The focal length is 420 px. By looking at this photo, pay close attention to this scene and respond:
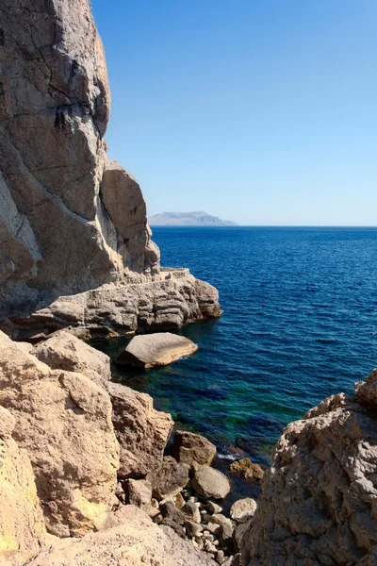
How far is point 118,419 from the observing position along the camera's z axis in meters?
16.2

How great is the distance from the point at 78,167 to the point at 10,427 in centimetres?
2907

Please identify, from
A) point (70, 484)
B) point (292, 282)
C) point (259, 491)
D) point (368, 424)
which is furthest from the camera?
point (292, 282)

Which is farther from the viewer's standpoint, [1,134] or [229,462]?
[1,134]

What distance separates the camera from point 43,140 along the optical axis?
32.6m

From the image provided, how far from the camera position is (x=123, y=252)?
1633 inches

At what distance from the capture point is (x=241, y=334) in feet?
131

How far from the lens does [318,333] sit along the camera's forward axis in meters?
39.4

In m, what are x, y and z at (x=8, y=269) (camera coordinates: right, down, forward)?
(-13.97, -1.06, 32.66)

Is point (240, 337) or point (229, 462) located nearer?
point (229, 462)

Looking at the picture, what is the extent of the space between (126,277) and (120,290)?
2.57 meters

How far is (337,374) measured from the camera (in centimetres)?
2995

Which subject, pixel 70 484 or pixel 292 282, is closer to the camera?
pixel 70 484

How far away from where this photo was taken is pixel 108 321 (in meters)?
37.1

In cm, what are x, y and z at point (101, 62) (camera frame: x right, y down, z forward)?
(-723, -1824, 3478)

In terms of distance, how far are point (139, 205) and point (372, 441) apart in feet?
119

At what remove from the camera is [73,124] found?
32.5 meters

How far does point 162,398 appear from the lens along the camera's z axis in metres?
26.9

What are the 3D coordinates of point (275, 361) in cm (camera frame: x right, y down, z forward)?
(680, 614, 3275)

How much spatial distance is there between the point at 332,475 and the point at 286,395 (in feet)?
70.2

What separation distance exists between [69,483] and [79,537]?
1065 mm

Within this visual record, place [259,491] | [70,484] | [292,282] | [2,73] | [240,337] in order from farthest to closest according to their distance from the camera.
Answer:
[292,282] → [240,337] → [2,73] → [259,491] → [70,484]

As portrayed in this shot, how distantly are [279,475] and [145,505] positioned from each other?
8852mm
